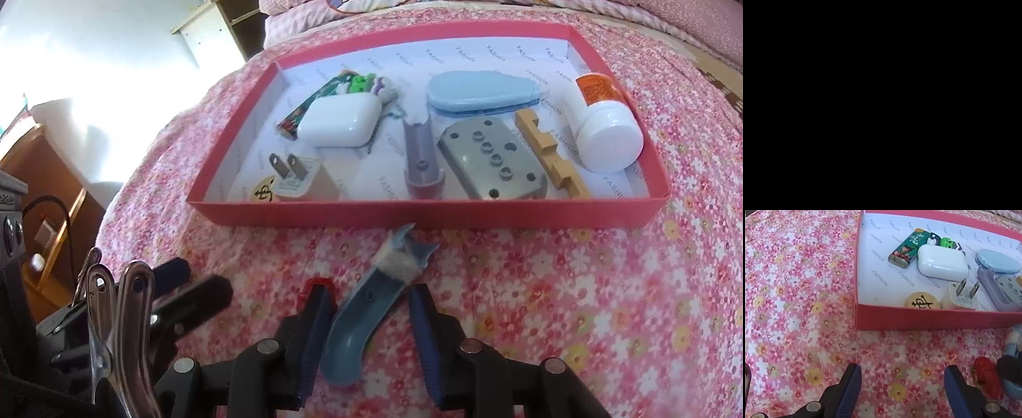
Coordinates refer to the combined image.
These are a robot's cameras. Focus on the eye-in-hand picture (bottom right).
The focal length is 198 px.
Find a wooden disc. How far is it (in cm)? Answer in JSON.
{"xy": [921, 301], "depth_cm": 16.6}
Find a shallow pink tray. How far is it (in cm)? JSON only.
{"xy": [942, 318], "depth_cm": 15.0}
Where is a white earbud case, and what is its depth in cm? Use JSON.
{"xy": [940, 261], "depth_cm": 19.1}
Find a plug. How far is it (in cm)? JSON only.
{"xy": [963, 296], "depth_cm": 15.7}
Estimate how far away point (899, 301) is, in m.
0.18
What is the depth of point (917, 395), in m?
0.13
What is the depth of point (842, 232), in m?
0.23
